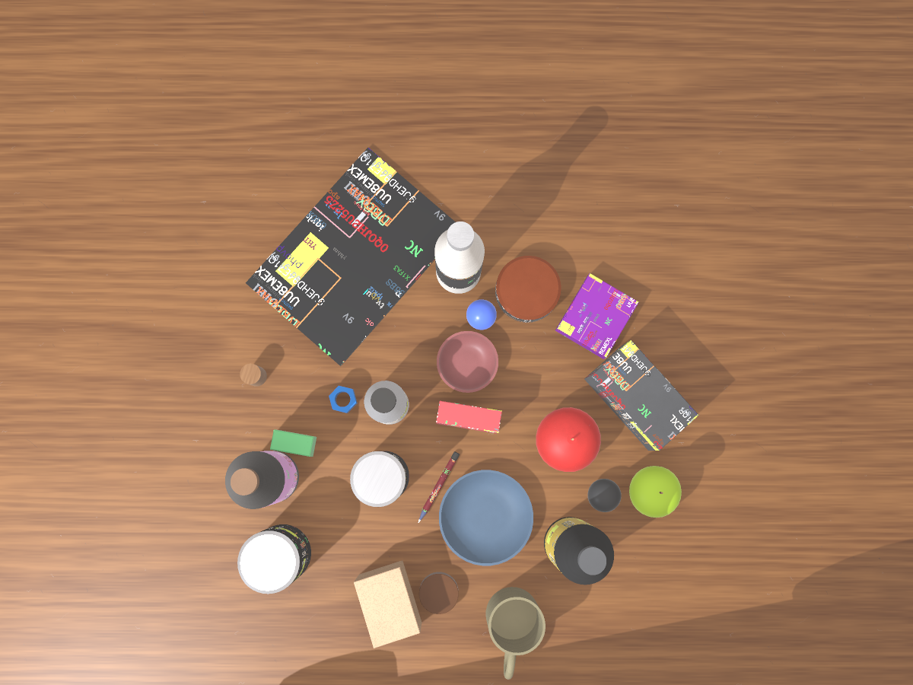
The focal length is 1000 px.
The estimated depth of the bottle near (261,479) from the camera is 1.1m.
Looking through the camera, the can near (274,559) is about 1.2m away.
The depth at the point at (91,440) is 1.3m.
The distance of the bowl near (467,361) from the can near (274,559) is about 0.4m.
Along the camera's viewing axis, the point at (354,552) is 1.3m out.
